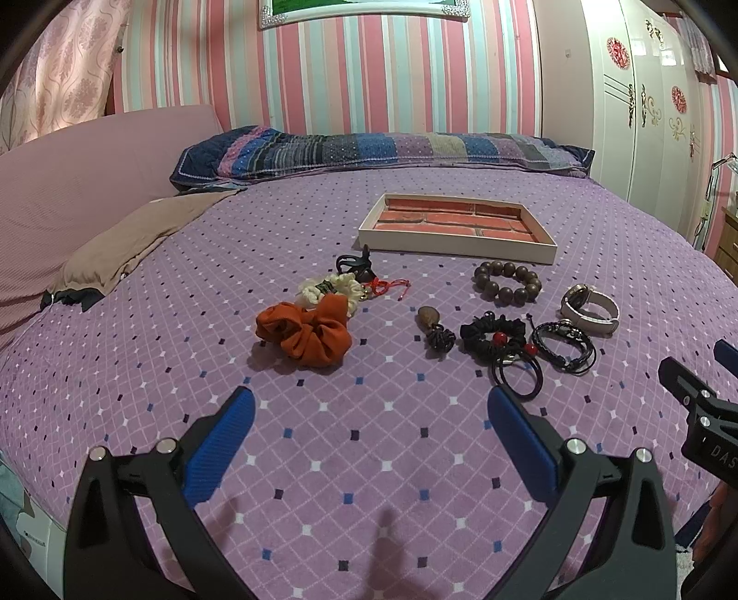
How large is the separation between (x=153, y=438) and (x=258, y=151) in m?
1.363

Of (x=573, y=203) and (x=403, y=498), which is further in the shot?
(x=573, y=203)

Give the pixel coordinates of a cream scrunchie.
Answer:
[330,289]

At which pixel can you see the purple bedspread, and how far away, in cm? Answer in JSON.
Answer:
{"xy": [369, 462], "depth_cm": 18.4}

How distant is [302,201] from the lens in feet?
2.478

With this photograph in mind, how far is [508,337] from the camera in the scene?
0.887 ft

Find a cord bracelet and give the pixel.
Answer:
(563,344)

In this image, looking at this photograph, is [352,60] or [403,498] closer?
[403,498]

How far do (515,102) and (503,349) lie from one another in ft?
6.693

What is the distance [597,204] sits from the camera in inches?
28.57

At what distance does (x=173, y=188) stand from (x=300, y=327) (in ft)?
4.478

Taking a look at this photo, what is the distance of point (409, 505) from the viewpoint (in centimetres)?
15.7

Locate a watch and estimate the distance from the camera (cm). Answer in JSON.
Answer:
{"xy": [591, 307], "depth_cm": 29.7}

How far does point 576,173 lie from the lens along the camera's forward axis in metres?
1.122

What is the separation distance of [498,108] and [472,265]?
179.5 cm

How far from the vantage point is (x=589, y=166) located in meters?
1.095

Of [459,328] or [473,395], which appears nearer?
[473,395]

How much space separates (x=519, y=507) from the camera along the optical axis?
5.49 inches

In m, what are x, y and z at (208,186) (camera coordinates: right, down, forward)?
(-0.700, -0.506, 1.025)

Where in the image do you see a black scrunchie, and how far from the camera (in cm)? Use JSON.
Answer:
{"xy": [491, 335], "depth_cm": 27.8}

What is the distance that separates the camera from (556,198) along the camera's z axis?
0.741 meters

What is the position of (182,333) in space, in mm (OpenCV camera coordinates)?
(-233, 39, 299)

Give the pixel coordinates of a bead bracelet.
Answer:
(508,282)
